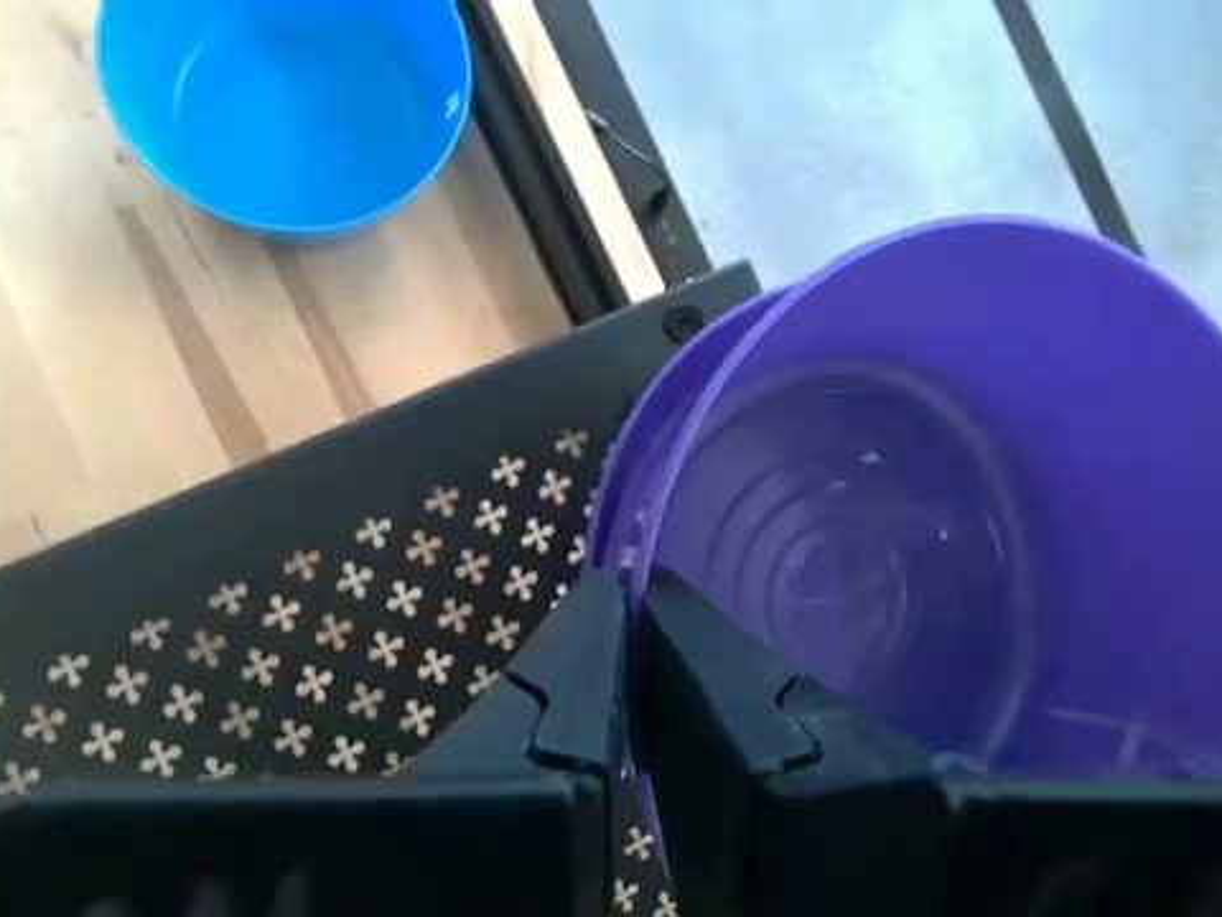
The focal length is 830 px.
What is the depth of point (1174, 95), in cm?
152.5
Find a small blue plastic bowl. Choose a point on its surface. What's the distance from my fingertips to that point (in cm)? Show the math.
Where the fingertips would meet: pixel (634, 599), depth ≈ 10.9 cm
Small blue plastic bowl: pixel (288, 100), depth ≈ 31.3 cm
Ahead = object depth − fingertip depth = 31.3 − 10.9 = 20.4 cm
Right of the fingertips ≈ -11.2 cm
Down from the fingertips ≈ -15.6 cm
Total distance = √(ahead² + right² + down²) = √(20.4² + (-11.2)² + (-15.6)²) = 28.0 cm
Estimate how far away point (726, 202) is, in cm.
128.3
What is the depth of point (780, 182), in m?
1.310
